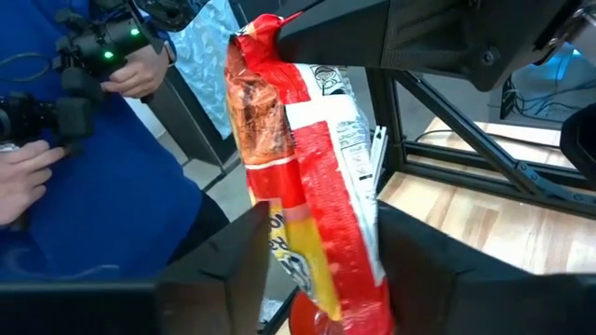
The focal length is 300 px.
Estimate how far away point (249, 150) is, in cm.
10.0
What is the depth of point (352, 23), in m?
0.090
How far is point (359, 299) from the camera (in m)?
0.092
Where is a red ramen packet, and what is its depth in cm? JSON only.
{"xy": [299, 125], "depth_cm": 9.1}
